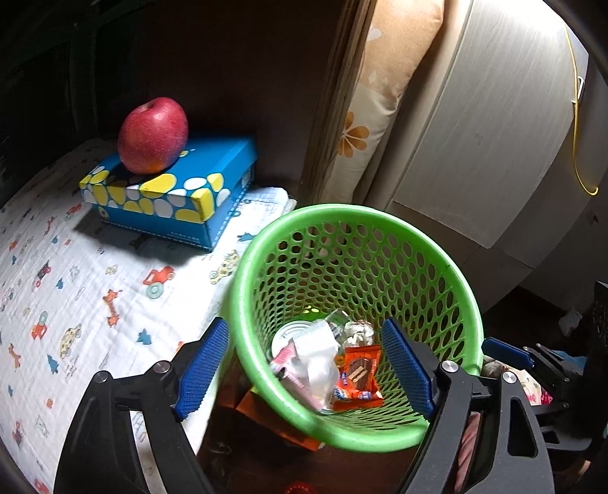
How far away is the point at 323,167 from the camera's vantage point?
37.6 centimetres

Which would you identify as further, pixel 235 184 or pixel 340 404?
pixel 340 404

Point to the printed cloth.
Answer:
(95, 273)

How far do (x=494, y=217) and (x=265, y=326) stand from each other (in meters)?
0.638

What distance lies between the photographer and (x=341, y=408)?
29.9cm

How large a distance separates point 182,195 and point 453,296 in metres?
0.329

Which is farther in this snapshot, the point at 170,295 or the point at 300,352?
the point at 300,352

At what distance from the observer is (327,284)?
376 millimetres

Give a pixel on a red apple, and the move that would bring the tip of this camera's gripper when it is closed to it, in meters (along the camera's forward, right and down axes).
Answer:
(152, 135), offset (0.044, -0.151, -0.158)

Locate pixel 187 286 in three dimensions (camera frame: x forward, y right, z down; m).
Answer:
(0.229, -0.125, 0.030)

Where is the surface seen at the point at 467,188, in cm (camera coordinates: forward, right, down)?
(46.3, 41.1, -17.5)

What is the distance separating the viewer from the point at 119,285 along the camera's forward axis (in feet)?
0.702

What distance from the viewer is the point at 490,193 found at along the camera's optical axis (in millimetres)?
441

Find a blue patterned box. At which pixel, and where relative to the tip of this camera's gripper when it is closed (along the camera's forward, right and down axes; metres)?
(212,178), offset (0.086, -0.092, -0.116)

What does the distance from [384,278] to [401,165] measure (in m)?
0.346

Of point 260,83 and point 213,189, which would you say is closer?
point 213,189

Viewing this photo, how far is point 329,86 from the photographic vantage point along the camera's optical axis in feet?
0.771

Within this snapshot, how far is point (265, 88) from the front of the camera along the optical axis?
24.5 cm

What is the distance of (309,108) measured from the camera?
10.11 inches

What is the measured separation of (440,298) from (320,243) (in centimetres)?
17.9
